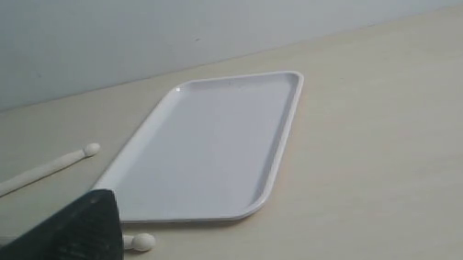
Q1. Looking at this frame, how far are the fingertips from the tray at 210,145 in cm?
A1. 40.0

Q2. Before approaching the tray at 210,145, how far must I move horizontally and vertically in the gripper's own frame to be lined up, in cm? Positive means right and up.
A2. (-8.9, -16.2)

